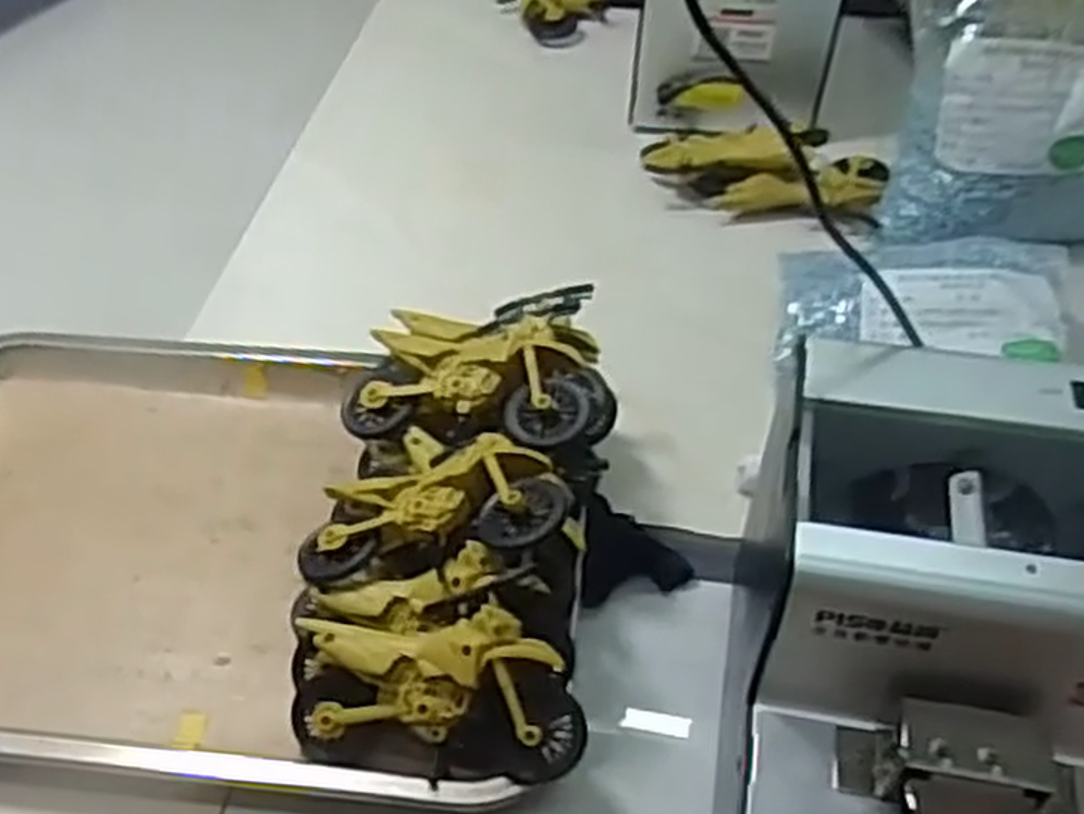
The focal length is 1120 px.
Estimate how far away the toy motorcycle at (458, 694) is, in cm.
45.1
